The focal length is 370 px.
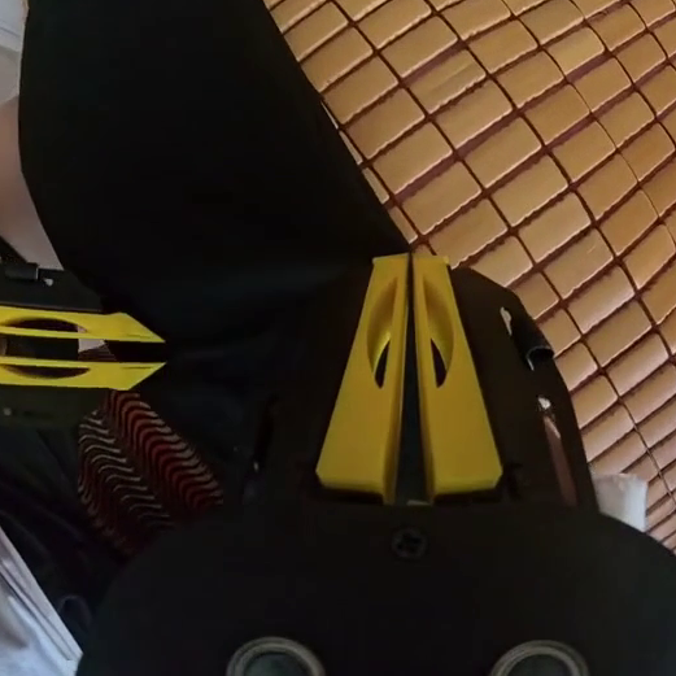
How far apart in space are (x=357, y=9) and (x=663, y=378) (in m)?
0.40

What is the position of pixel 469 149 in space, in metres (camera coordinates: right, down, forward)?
(0.089, -0.130, 0.219)

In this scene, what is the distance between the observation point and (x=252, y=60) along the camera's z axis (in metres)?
0.23

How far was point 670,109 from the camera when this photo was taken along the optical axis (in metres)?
0.17

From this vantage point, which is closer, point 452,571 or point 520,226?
point 452,571

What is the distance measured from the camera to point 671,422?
0.23 meters

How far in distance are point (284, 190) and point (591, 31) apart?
277mm

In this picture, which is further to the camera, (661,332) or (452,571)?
(661,332)

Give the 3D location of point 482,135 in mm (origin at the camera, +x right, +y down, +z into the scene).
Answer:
(98, -140, 213)

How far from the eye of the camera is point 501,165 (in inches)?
8.51

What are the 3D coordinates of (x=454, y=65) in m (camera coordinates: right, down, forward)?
(0.077, -0.192, 0.201)

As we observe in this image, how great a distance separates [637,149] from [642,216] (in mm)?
54

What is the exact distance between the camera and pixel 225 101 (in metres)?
0.24

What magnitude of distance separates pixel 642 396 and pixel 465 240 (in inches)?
8.06

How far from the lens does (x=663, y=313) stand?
8.40 inches

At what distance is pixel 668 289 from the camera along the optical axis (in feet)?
0.68

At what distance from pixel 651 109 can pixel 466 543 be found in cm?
33.1

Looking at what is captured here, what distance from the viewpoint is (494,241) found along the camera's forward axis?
0.23 m

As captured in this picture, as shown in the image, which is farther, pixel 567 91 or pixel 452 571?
pixel 567 91

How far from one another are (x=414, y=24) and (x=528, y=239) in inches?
7.33

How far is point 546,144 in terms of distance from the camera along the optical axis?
0.667 feet
